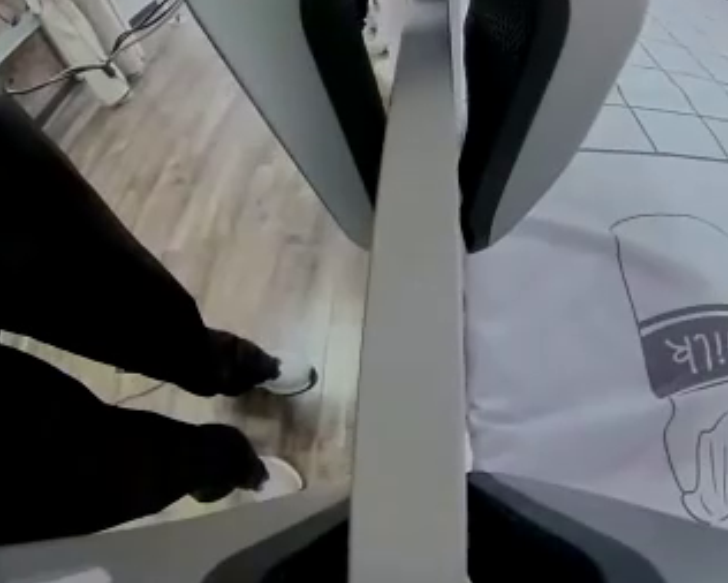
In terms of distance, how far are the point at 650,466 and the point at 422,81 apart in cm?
16.2

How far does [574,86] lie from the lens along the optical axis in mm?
62

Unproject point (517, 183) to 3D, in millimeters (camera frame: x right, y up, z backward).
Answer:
(39, 29, -82)

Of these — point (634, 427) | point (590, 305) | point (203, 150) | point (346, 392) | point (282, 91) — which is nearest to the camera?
point (282, 91)

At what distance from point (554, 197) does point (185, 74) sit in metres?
2.464

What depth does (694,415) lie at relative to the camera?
0.325 feet

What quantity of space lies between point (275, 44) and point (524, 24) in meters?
0.054

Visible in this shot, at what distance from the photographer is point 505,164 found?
7.8cm

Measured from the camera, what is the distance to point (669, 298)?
4.85 inches

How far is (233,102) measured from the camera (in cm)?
162.7

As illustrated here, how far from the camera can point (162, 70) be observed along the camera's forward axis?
2001 millimetres

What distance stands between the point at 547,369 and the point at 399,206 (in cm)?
9.4

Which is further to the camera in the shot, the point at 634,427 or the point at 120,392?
the point at 120,392

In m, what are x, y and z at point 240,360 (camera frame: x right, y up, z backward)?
(-0.301, -0.165, -0.840)

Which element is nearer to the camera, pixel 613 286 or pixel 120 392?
pixel 613 286

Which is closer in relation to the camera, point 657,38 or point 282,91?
point 282,91

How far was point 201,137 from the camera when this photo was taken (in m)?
1.552

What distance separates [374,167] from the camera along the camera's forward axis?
3.40 inches

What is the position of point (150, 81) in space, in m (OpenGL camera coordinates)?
(-1.421, 1.322, -1.969)

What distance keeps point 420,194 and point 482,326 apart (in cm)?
7.9

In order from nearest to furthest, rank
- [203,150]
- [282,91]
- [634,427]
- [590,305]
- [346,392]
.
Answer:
[282,91], [634,427], [590,305], [346,392], [203,150]

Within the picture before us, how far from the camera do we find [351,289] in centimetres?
105.1

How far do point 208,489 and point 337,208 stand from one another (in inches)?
34.42
